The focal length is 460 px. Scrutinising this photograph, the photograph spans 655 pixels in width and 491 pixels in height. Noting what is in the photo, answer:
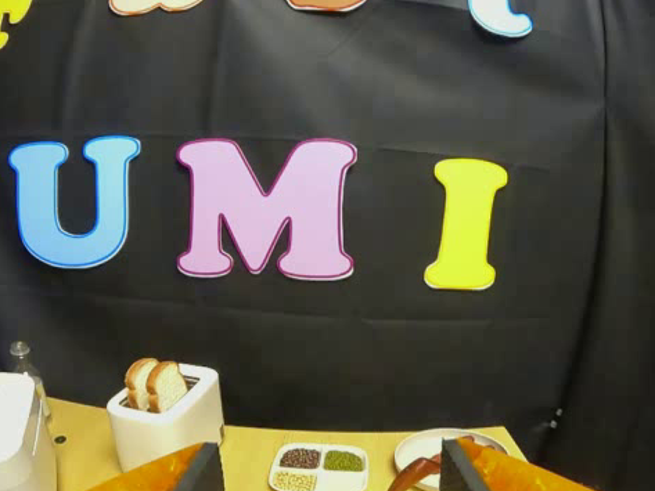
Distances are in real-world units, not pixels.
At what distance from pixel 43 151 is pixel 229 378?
2.335ft

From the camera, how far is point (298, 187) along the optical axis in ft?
2.811

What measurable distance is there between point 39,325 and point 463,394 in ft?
3.275

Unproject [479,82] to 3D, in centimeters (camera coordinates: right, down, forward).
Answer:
(32.8, -40.1, 85.3)

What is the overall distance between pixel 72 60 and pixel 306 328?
876 millimetres

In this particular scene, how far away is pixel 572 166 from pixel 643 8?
1.780 ft

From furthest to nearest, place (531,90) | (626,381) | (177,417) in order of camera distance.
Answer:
(531,90)
(626,381)
(177,417)

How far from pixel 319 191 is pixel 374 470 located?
59.3 centimetres

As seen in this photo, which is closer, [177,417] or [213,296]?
[177,417]

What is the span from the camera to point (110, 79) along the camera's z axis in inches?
32.53

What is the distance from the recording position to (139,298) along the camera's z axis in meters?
0.871

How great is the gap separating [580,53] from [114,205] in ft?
3.814

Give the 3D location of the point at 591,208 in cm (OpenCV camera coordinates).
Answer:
(60.7, -9.9, 88.0)

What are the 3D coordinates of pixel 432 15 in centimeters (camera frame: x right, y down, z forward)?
(23.3, -58.1, 83.8)

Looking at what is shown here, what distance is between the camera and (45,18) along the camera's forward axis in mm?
779

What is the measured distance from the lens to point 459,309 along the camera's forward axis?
88.2cm

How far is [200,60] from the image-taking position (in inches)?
32.75

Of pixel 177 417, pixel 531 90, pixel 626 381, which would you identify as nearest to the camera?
pixel 177 417

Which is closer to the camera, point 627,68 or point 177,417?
point 177,417

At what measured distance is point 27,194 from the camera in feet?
2.724

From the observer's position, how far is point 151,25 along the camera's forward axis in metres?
0.820

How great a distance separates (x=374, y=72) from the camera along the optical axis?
844mm

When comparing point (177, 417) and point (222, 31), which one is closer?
point (177, 417)
